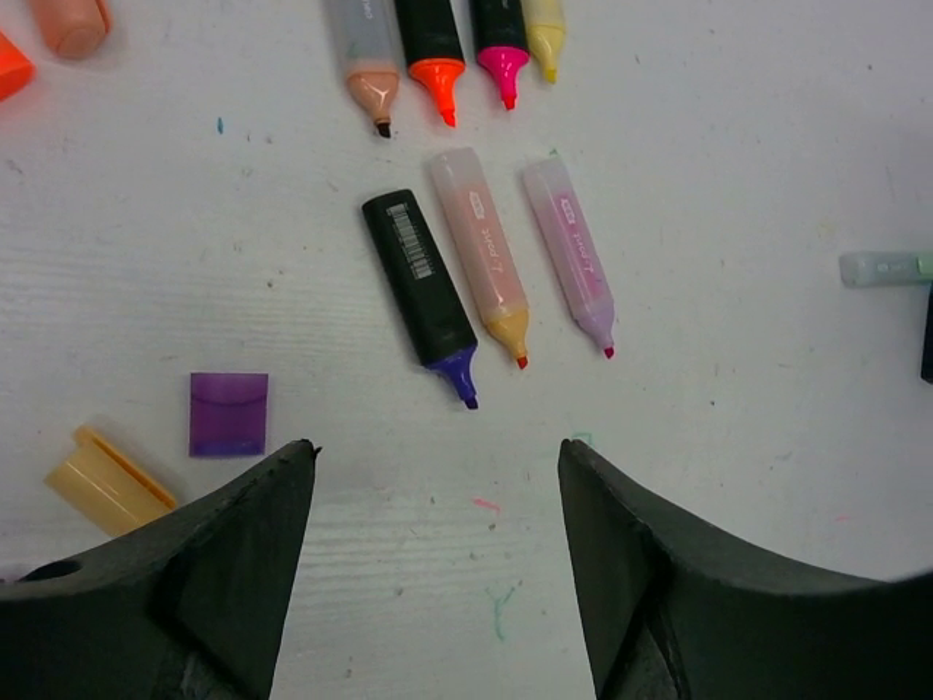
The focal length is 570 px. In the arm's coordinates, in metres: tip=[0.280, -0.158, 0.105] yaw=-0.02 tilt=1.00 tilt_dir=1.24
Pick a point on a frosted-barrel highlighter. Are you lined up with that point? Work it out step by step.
Frosted-barrel highlighter: pixel (548, 188)
Going straight down, the gripper lands at: (351, 430)
Offset right in the picture ≈ 0.090 m
Offset up in the picture ≈ 0.115 m
Picture right, in the arm's axes = (cos(yaw), sin(yaw)) = (cos(-0.02), sin(-0.02)) = (1.000, -0.020)
Picture up, in the arm's axes = (-sin(yaw), cos(yaw)) = (0.020, 1.000)
Move = offset right · picture right + offset up · picture up = 0.090 · (1.000, -0.020) + 0.115 · (0.020, 1.000) = (0.092, 0.113) m
Goal = tip + move = (0.280, -0.158) + (0.092, 0.113) = (0.372, -0.045) m
Distance to move = √(0.092² + 0.113²) = 0.146 m
Lined up (within 0.02 m)? 0.146 ≥ 0.02, so no
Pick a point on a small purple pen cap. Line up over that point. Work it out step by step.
Small purple pen cap: pixel (228, 401)
Going straight down, the gripper lands at: (351, 430)
Offset right in the picture ≈ -0.048 m
Offset up in the picture ≈ 0.012 m
Picture right, in the arm's axes = (cos(yaw), sin(yaw)) = (cos(-0.02), sin(-0.02)) = (1.000, -0.020)
Picture up, in the arm's axes = (-sin(yaw), cos(yaw)) = (0.020, 1.000)
Move = offset right · picture right + offset up · picture up = -0.048 · (1.000, -0.020) + 0.012 · (0.020, 1.000) = (-0.048, 0.013) m
Goal = tip + move = (0.280, -0.158) + (-0.048, 0.013) = (0.232, -0.145) m
Distance to move = √((-0.048)² + 0.013²) = 0.050 m
Lined up before moving (within 0.02 m)? 0.050 ≥ 0.02, so no
